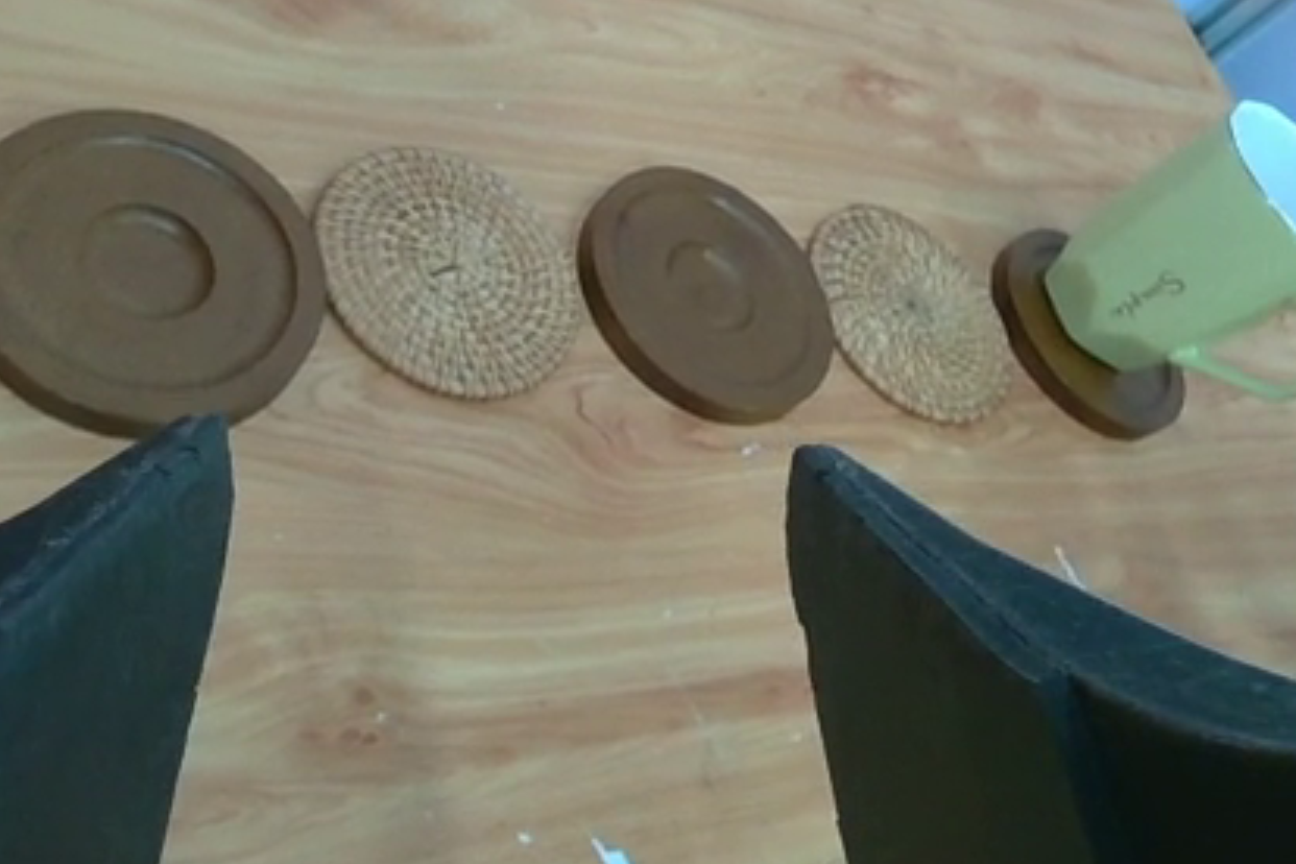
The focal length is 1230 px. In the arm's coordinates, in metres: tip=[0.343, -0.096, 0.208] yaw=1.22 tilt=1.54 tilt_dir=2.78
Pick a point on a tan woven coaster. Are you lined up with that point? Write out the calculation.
Tan woven coaster: at (446, 267)
Spot straight below the gripper: (155, 839)
Gap right in the image ≈ 0.059 m
Gap up in the image ≈ 0.191 m
Image right, in the arm's axes = (cos(yaw), sin(yaw)) = (cos(1.22), sin(1.22)) = (0.344, 0.939)
Image up, in the arm's axes = (-sin(yaw), cos(yaw)) = (-0.939, 0.344)
Move = gap right · image right + gap up · image up = 0.059 · (0.344, 0.939) + 0.191 · (-0.939, 0.344) = (-0.159, 0.121) m
New position = tip + move = (0.343, -0.096) + (-0.159, 0.121) = (0.184, 0.025) m
Length of the move = √((-0.159)² + 0.121²) = 0.200 m
Lined up (within 0.02 m)? 0.200 ≥ 0.02, so no
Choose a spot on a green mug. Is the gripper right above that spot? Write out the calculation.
Green mug: at (1247, 226)
Spot straight below the gripper: (155, 839)
Gap right in the image ≈ 0.355 m
Gap up in the image ≈ 0.249 m
Image right, in the arm's axes = (cos(yaw), sin(yaw)) = (cos(1.22), sin(1.22)) = (0.344, 0.939)
Image up, in the arm's axes = (-sin(yaw), cos(yaw)) = (-0.939, 0.344)
Move = gap right · image right + gap up · image up = 0.355 · (0.344, 0.939) + 0.249 · (-0.939, 0.344) = (-0.112, 0.419) m
New position = tip + move = (0.343, -0.096) + (-0.112, 0.419) = (0.231, 0.323) m
Length of the move = √((-0.112)² + 0.419²) = 0.434 m
Lined up (within 0.02 m)? 0.434 ≥ 0.02, so no
